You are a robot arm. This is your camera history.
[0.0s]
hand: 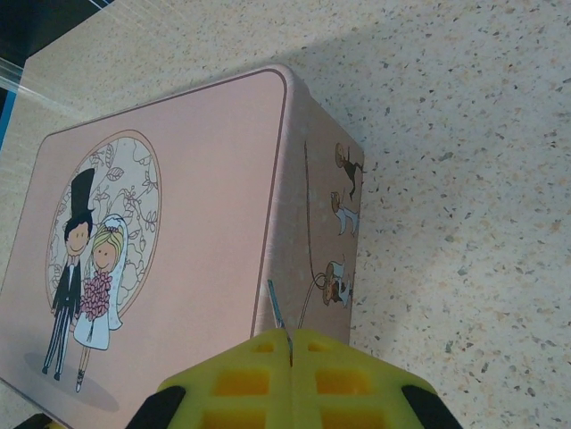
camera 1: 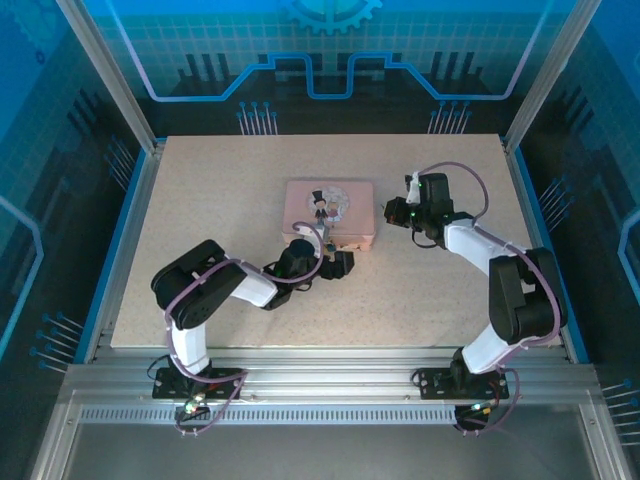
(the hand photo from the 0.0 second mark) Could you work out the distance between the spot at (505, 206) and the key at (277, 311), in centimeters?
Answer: Around 12.0 centimeters.
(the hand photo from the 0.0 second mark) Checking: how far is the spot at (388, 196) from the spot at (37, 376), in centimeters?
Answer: Roughly 22.6 centimeters in a straight line.
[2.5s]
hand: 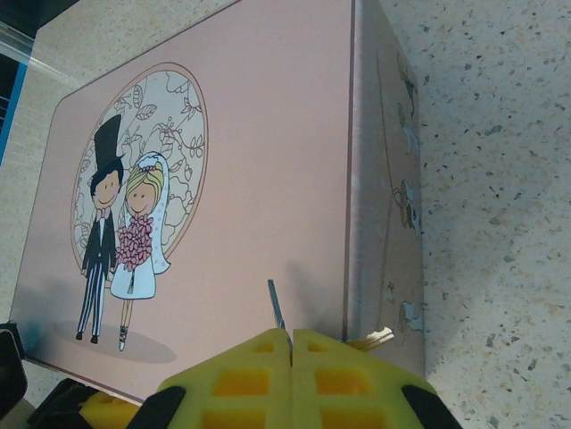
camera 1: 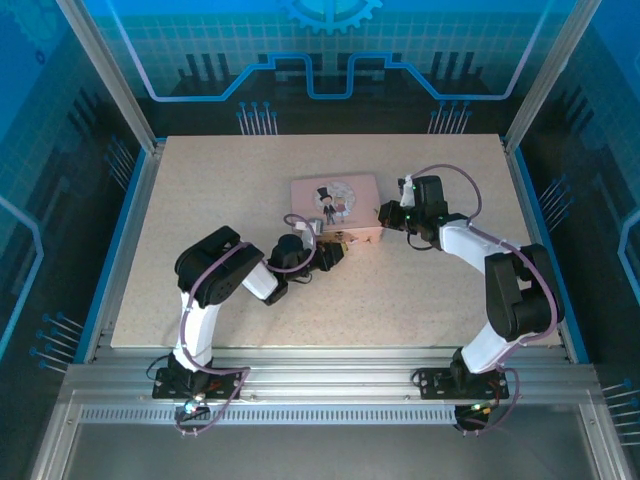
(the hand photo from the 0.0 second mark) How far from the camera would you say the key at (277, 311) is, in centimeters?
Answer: Roughly 13.0 centimeters.
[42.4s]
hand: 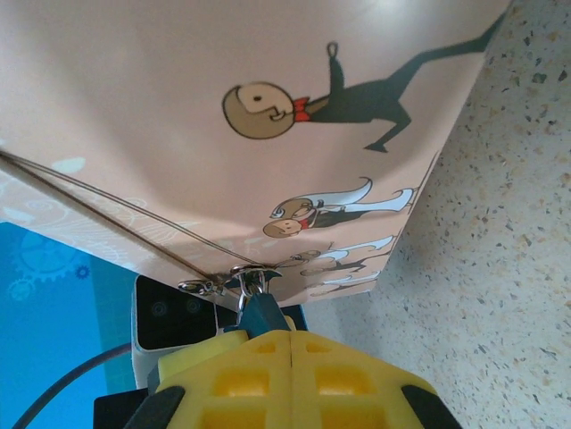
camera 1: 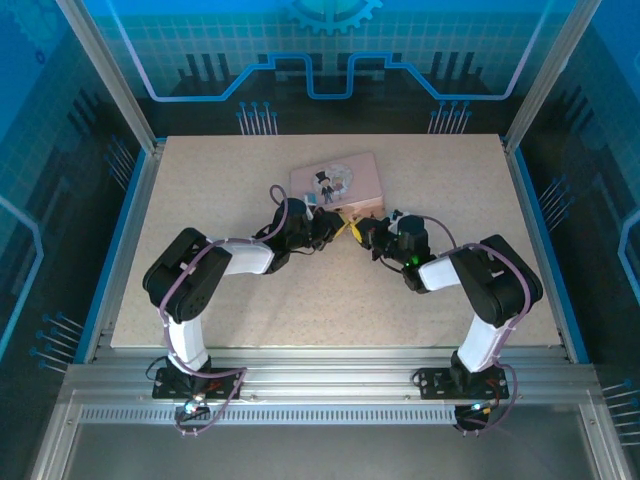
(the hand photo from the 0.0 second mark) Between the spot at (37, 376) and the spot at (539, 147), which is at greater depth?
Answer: Farther: the spot at (37, 376)
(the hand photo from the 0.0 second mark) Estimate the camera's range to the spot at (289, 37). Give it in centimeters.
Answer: Looks like 27.0 centimeters.
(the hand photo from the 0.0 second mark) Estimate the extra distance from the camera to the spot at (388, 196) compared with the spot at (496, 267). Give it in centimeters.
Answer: 3.7 centimeters behind.
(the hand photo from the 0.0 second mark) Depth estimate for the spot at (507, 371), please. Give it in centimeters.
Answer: 15.1 centimeters.
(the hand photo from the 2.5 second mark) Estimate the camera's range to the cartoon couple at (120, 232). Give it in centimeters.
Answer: About 17.5 centimeters from the camera.
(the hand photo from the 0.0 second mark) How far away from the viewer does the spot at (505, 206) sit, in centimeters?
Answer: The spot at (505, 206) sits about 16.5 centimeters away.
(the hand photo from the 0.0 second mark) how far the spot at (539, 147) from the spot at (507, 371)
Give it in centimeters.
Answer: Around 10.3 centimeters, point to point.
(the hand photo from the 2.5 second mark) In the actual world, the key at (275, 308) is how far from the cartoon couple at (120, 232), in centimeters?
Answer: About 10.4 centimeters.
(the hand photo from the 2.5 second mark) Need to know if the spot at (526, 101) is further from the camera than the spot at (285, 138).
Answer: yep
